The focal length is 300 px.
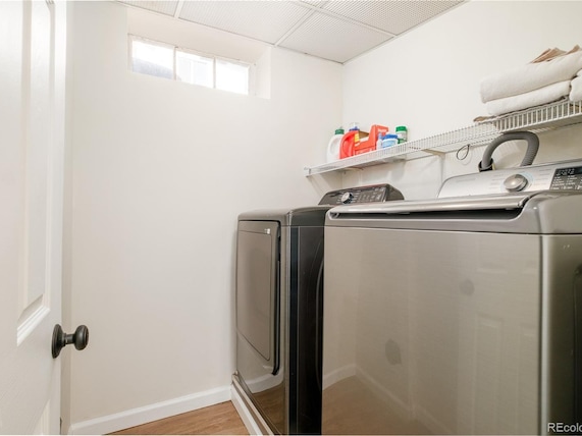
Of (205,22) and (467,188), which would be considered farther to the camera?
(205,22)

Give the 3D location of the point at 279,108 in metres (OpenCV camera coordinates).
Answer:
(-0.09, -0.84, 2.27)

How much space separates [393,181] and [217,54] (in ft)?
5.40

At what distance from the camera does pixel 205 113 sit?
2.02 m

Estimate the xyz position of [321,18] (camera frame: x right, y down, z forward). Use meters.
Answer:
(0.20, -1.29, 1.92)

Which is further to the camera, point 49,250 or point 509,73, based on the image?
point 509,73

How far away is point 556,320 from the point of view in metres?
0.57

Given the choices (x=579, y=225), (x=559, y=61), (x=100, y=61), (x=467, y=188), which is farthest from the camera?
(x=100, y=61)

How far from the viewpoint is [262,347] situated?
159 cm

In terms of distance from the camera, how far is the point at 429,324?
0.77m

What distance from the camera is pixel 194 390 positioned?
6.42 feet

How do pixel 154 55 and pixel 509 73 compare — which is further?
pixel 154 55

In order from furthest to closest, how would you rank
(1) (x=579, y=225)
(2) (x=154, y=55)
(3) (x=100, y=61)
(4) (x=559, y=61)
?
(2) (x=154, y=55) > (3) (x=100, y=61) > (4) (x=559, y=61) > (1) (x=579, y=225)

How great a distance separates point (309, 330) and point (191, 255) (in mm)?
972

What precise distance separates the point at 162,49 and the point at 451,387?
2505mm

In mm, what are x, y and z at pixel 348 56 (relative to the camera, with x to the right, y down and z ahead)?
(456, -1296, 2391)

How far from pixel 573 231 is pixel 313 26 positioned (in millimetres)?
1983

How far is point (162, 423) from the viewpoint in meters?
1.81

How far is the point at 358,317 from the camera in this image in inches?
40.1

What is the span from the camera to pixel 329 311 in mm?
1188

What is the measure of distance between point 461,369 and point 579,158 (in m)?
1.00

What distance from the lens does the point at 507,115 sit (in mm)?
1194

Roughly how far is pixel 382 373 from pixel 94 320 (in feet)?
5.33
